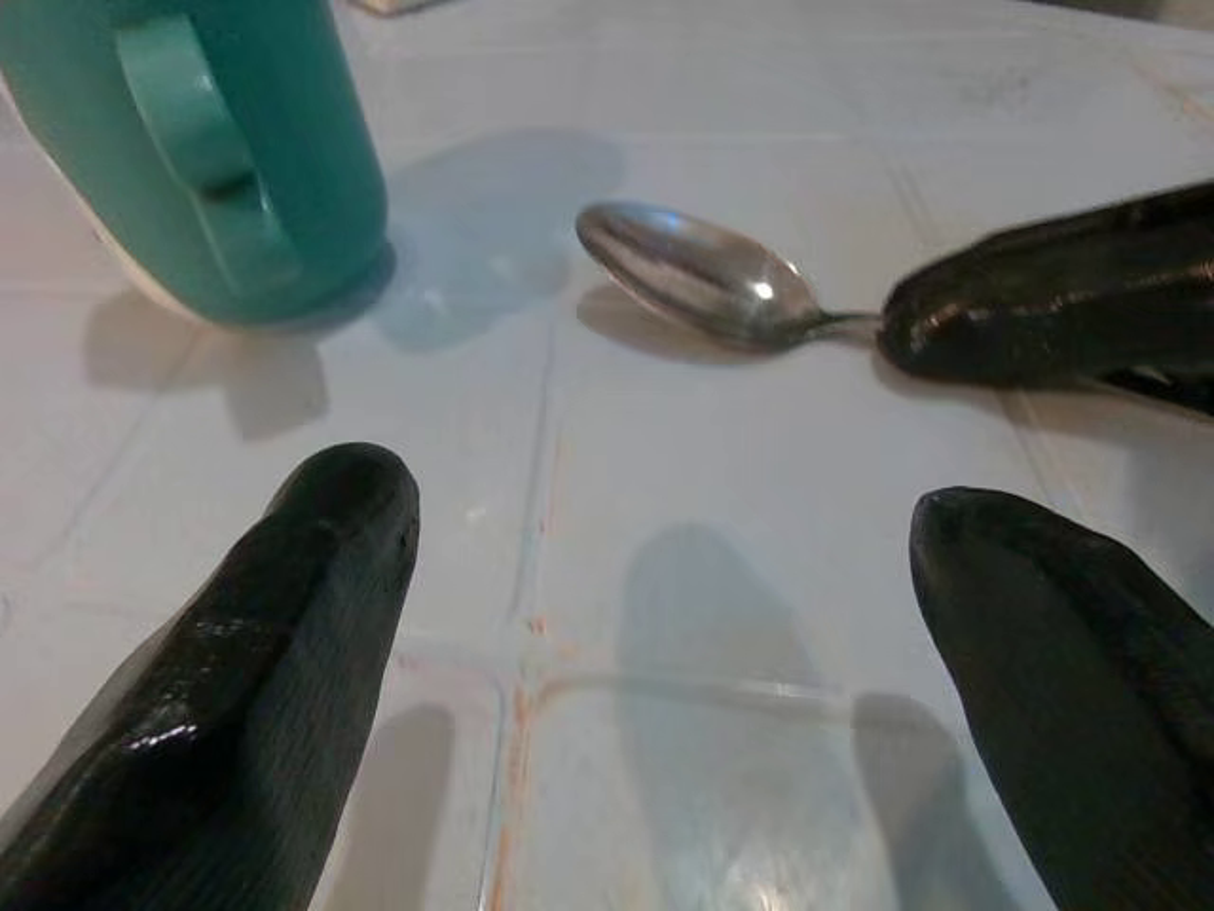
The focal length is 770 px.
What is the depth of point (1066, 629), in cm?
7.0
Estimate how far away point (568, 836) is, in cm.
11.6
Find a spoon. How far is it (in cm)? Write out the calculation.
Pixel: (710, 279)
Edges: (577, 225), (842, 333)
Apparent span = √((842 - 577)² + (333 - 225)²) = 286 px
True span ≈ 7.6 cm
Distance = focal length × true span / apparent span = 770 × 7.6 / 286 = 20.5 cm
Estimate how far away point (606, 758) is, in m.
0.12
